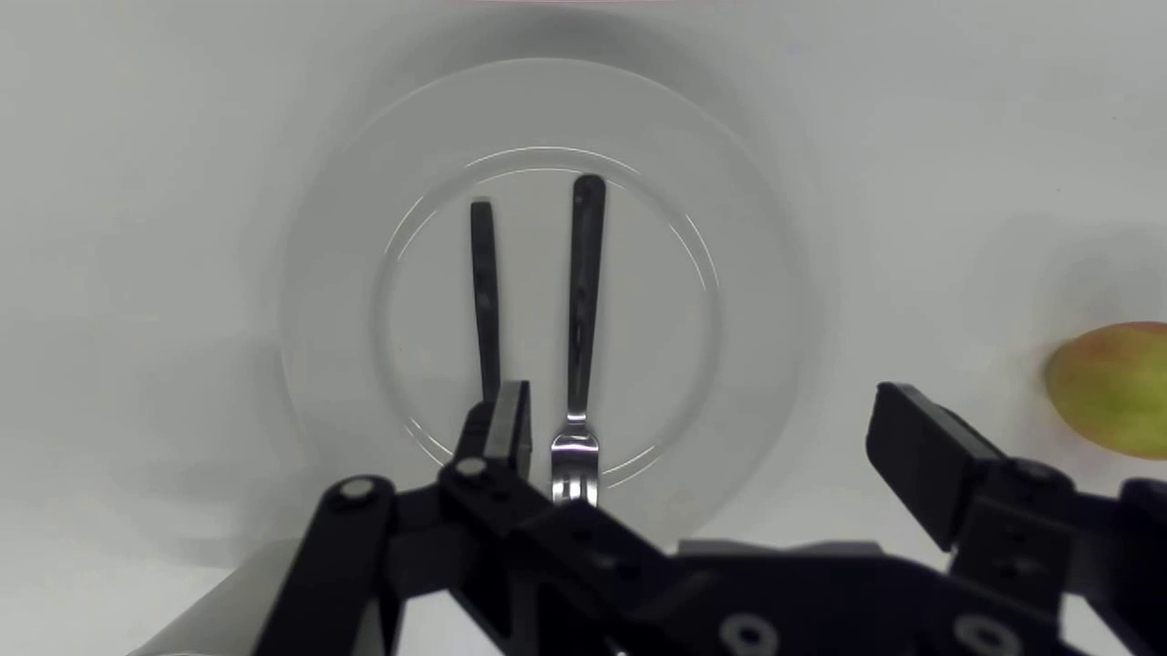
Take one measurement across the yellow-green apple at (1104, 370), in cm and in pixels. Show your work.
Real size ≈ 6.1 cm
Edge pixels: (1104, 327), (1104, 447)
Size in pixels = 447 - 327 = 120 px
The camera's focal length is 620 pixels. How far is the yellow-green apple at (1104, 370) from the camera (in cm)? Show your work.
Depth = focal length × real size / size in pixels = 620 × 6.1 / 120 = 31.5 cm
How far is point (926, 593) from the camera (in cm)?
7.8
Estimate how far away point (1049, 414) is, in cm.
35.4
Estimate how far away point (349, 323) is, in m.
0.31
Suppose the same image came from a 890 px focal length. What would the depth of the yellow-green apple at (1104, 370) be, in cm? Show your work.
Depth = focal length × real size / size in pixels = 890 × 6.1 / 120 = 45.2 cm
